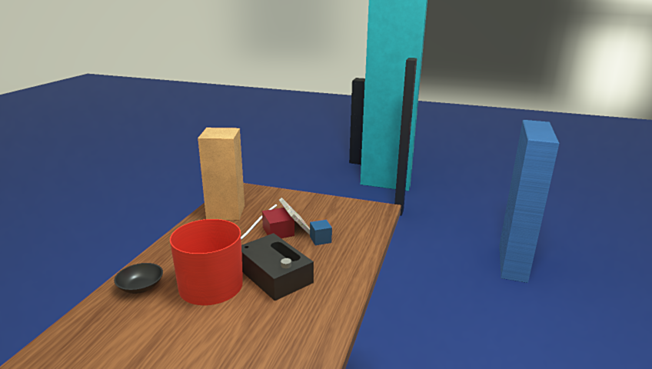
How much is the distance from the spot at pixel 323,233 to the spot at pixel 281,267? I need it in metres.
~0.191 m.
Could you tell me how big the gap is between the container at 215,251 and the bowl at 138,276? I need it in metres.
~0.029 m.
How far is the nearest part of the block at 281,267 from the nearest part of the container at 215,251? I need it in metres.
~0.008 m.
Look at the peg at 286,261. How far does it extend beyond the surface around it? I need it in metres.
~0.010 m.
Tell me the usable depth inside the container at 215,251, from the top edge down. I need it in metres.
~0.107 m.
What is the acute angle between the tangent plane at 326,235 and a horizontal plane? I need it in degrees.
~90 degrees.
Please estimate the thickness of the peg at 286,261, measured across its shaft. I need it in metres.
~0.019 m.
